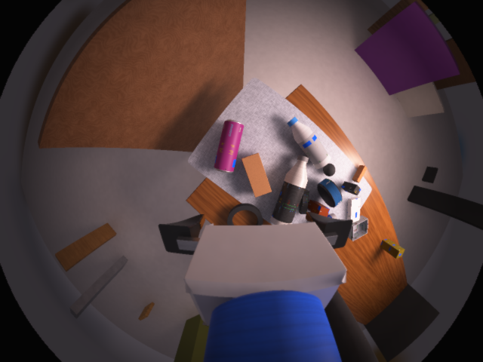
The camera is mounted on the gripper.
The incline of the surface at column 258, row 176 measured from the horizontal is 0°.
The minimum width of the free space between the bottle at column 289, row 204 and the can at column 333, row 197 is 0.04 meters.
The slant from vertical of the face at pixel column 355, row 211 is 88°.
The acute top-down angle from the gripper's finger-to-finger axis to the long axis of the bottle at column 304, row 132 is 50°.
